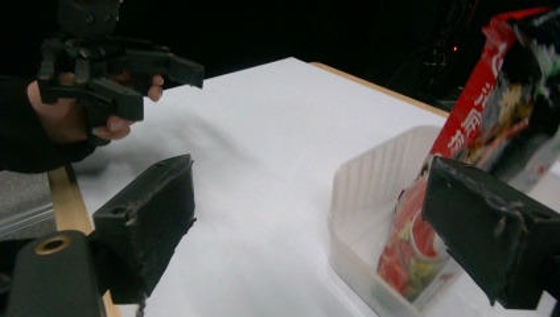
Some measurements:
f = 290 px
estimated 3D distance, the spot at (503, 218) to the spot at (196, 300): 9 in
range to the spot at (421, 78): 66 in
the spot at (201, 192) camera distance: 13 in
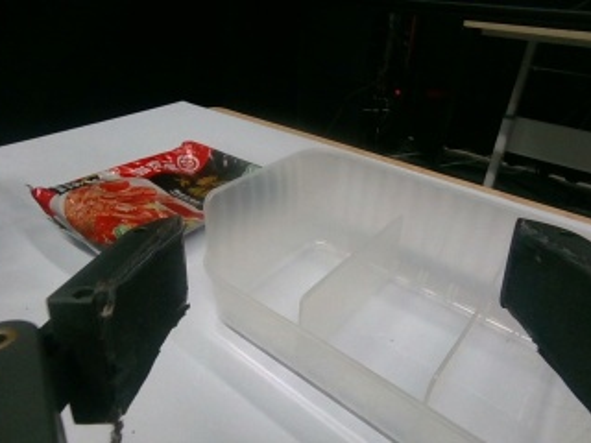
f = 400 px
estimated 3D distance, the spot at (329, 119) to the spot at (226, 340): 66 in
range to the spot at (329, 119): 73 in
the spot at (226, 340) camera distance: 11 in
